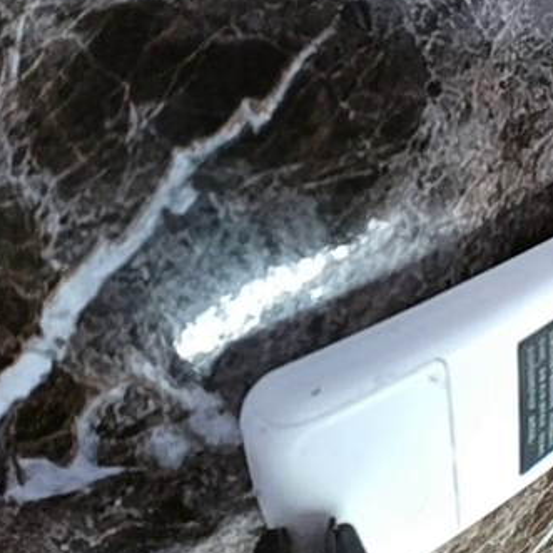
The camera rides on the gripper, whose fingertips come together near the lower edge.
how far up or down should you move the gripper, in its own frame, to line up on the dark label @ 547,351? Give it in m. 0.026 meters up
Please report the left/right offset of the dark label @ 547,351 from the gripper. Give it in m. 0.046 meters to the right
